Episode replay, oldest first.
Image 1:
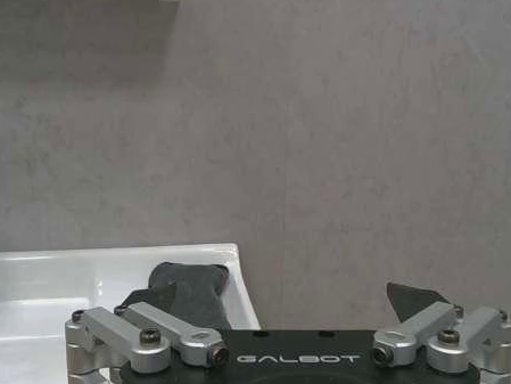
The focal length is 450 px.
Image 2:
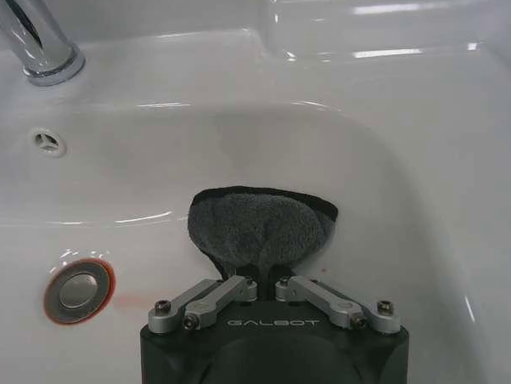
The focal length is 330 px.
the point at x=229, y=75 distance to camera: 261mm.
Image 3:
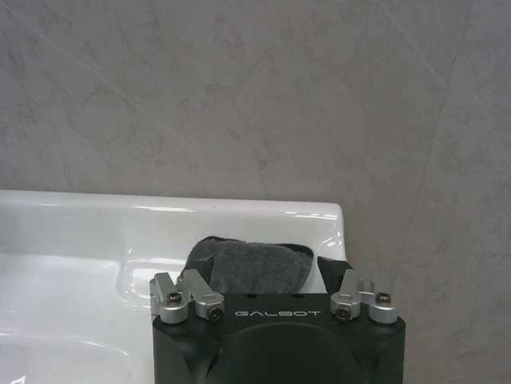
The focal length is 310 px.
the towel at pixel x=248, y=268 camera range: 240mm.
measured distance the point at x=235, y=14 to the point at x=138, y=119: 122mm.
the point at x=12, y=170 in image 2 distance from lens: 284mm.
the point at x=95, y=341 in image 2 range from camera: 269mm.
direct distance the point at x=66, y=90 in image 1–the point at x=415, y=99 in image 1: 517mm.
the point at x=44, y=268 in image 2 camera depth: 304mm.
